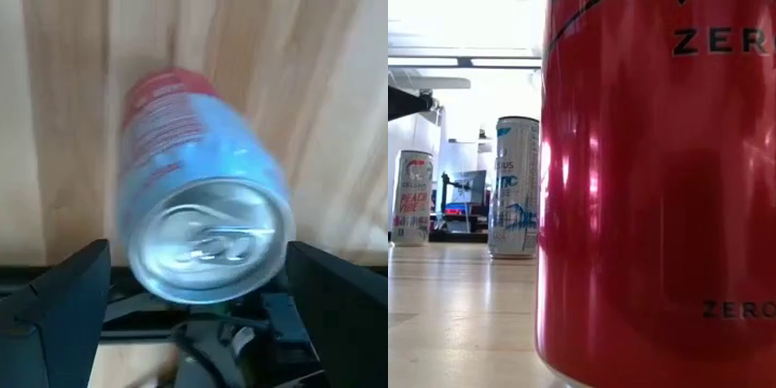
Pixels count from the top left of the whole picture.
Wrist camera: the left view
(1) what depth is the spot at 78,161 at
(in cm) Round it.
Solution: About 22 centimetres from the camera.
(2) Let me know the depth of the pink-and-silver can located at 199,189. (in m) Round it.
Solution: The pink-and-silver can located at 199,189 sits about 0.11 metres away.
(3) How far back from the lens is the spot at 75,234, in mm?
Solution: The spot at 75,234 sits about 255 millimetres away.
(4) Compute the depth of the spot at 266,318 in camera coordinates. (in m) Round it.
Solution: I'd estimate 0.25 metres.
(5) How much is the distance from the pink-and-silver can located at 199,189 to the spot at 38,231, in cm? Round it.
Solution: Approximately 18 centimetres.
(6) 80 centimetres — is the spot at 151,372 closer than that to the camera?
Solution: yes
